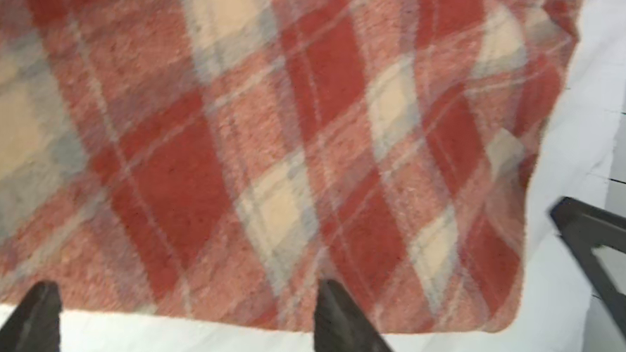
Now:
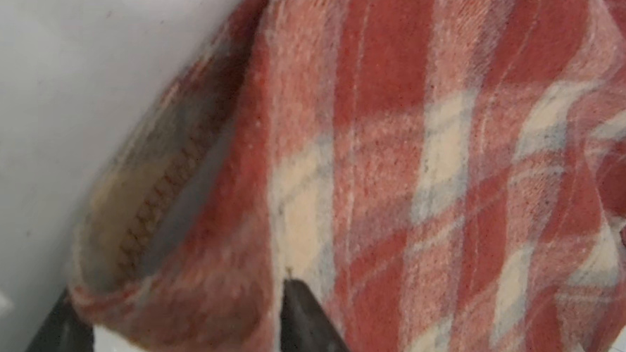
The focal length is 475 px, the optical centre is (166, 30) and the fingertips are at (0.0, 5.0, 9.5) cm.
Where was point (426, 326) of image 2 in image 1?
[268, 165]
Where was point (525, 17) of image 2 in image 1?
out of view
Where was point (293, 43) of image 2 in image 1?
out of view
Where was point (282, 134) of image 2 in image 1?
out of view
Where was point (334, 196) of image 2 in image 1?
[61, 89]
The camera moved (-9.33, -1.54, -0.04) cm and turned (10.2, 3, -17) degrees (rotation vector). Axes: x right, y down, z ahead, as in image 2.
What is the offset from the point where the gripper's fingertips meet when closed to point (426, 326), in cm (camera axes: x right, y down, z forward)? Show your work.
In image 1: (268, 165)
Lens distortion: small
Corrected for the turn = (268, 165) rotated by (-10.2, -3, 17) degrees = (190, 282)
Parallax in x = 190 - 426 = -236 px
Pixels from centre = 190 - 166 = 24 px
Depth = (focal length × move right - pixels from centre × move ahead) / parallax = (475 × (-9.33) - 24 × (-0.04)) / (-236) = (-4431.75 - (-0.96)) / (-236) = -4430.79 / (-236) = 18.8 cm
Right of the camera ≈ 10.3 cm
Down from the camera ≈ 11.0 cm
Offset = (right, down, depth) - fingertips = (10.3, 11.0, 18.8) - (0.0, 5.0, 9.5) = (10.3, 6.0, 9.3) cm
Would closing now pinch that exact spot? no
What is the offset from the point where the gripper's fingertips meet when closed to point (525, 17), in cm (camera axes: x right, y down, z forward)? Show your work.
In image 1: out of view, so can't triangulate
Estimated depth ≈ 18.9 cm
Right of the camera = (x - centre x) × depth / focal length = (525 - 166) × 18.9 / 475 = 14.3 cm
Down from the camera = (y - centre y) × depth / focal length = (17 - 30) × 18.9 / 475 = -0.5 cm
Offset = (right, down, depth) - fingertips = (14.3, -0.5, 18.9) - (0.0, 5.0, 9.5) = (14.3, -5.5, 9.4) cm
Would closing now pinch that exact spot? no
